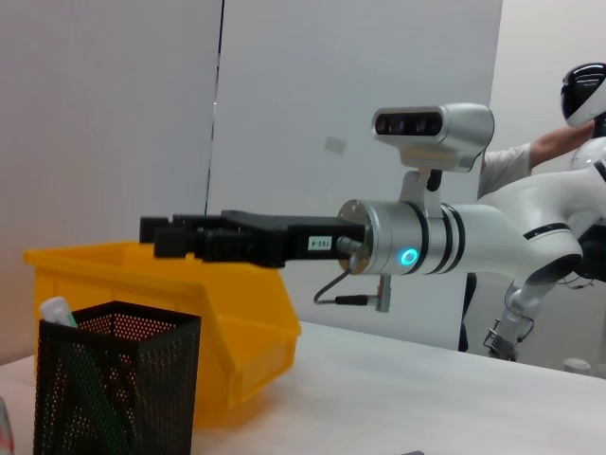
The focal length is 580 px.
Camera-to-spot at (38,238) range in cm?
60.2 cm from the camera.

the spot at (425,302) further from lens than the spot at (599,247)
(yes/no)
No.

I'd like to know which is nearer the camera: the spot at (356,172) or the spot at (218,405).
Going with the spot at (218,405).

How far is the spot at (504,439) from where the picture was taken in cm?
51.1 cm, roughly.

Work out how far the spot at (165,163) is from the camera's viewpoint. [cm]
The depth is 79.0 cm.

